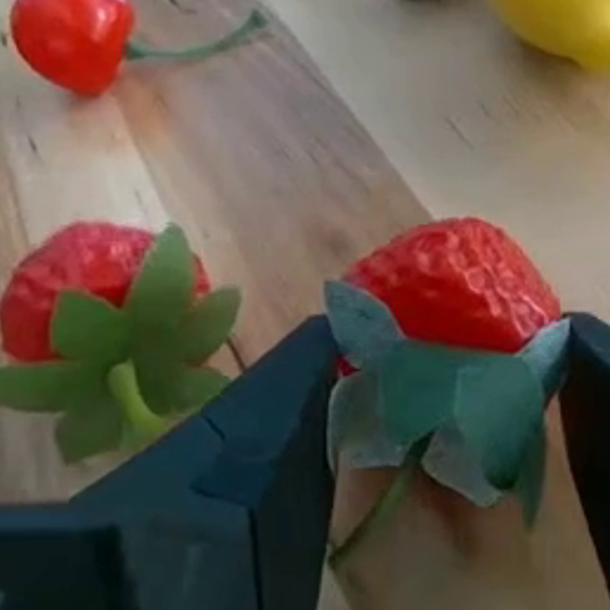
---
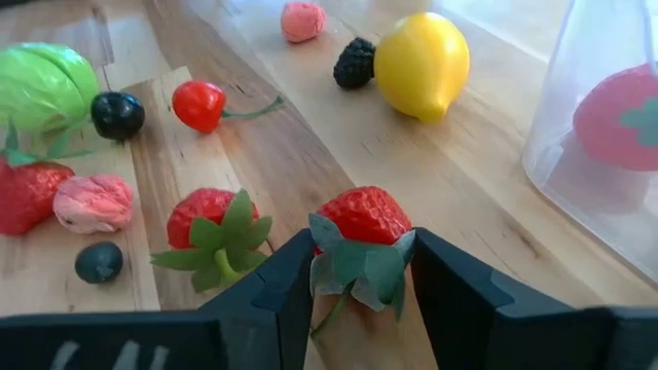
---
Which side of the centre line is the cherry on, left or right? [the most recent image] left
